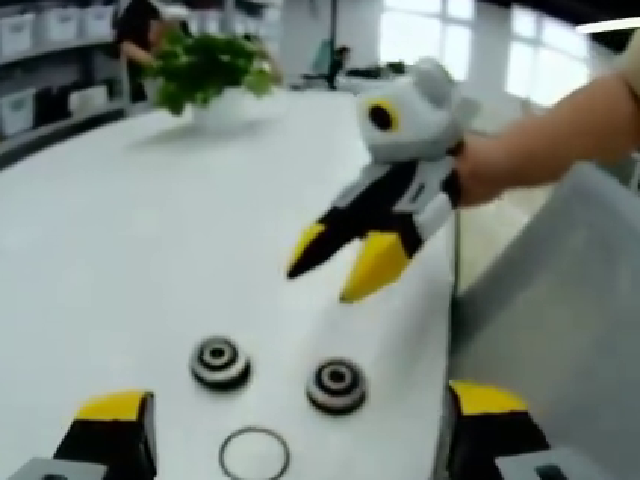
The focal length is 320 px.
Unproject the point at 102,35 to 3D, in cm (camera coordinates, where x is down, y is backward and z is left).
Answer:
(-145.1, -151.8, 147.8)

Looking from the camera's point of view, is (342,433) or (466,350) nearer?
(342,433)

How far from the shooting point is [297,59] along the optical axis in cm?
447.8

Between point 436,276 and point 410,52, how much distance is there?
16.321 ft

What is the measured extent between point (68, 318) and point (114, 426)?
0.807 ft

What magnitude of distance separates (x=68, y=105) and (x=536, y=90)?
575.7cm

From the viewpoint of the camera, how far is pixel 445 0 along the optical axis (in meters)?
3.61

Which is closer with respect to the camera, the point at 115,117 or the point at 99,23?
the point at 99,23

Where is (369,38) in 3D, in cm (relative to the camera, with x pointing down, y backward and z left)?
(-310.6, -425.1, -83.9)

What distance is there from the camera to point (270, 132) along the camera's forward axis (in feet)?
2.71

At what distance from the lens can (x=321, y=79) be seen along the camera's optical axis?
1901 mm

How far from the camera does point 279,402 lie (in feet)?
0.68

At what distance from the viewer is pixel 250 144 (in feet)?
2.38

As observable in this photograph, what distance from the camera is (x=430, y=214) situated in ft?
0.68

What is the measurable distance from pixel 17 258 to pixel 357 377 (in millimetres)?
460

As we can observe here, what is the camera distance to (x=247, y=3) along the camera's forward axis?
10.068ft

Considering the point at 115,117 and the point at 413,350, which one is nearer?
the point at 413,350

